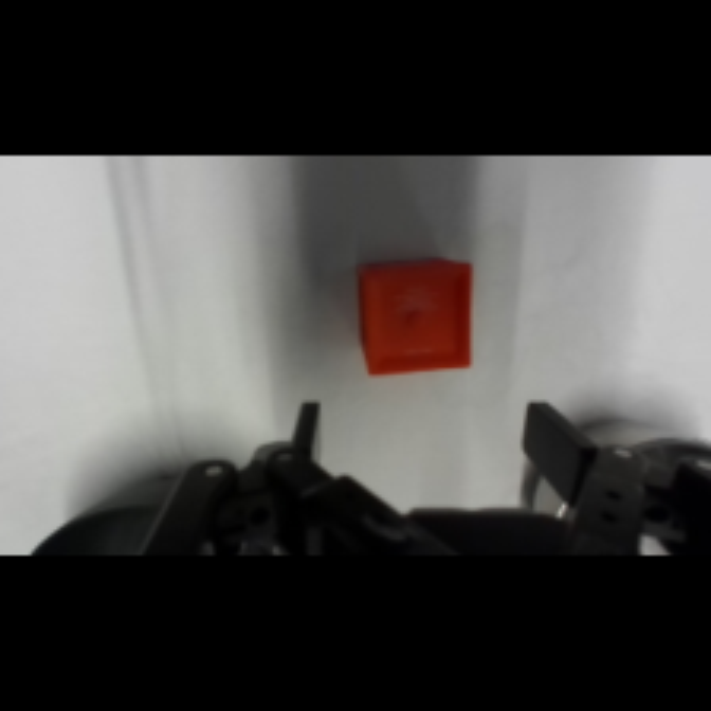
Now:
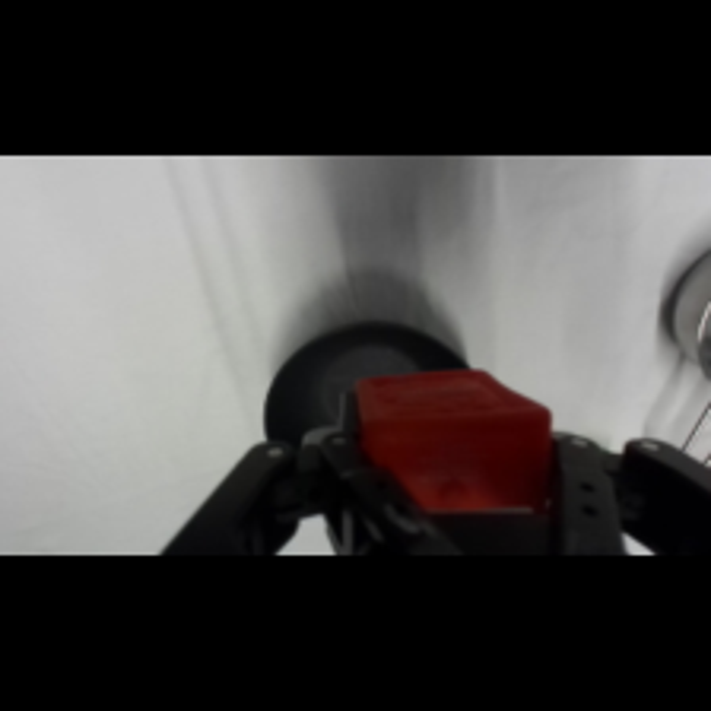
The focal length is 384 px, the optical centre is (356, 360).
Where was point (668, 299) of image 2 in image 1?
[529, 479]
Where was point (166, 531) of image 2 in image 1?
out of view
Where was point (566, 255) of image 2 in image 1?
[427, 422]
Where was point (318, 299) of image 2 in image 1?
[134, 439]
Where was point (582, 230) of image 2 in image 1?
[444, 398]
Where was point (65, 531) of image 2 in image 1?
out of view
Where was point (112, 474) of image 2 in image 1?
out of view
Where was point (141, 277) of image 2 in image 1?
out of view
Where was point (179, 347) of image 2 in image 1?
out of view
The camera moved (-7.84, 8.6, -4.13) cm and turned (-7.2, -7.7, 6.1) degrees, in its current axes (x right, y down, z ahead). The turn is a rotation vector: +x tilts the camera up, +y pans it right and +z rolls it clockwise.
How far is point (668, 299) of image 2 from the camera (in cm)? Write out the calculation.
Same point in image 1: (529, 479)
Lens distortion: small
Corrected for the turn = (529, 479) rotated by (7.2, 7.7, -6.1) degrees = (599, 412)
Shift in y = 412 - 299 = 113 px
Pixels from centre = 412 - 360 = 52 px
Depth = (focal length · move down - pixels from centre · move ahead) / shift = (384 · 8.6 - 52 · (-4.13)) / 113 = (3302.4 - (-214.76)) / 113 = 3517.16 / 113 = 31.1 cm
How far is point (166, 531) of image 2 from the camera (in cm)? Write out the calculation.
Same point in image 1: out of view, so can't triangulate
Estimated depth ≈ 44.7 cm
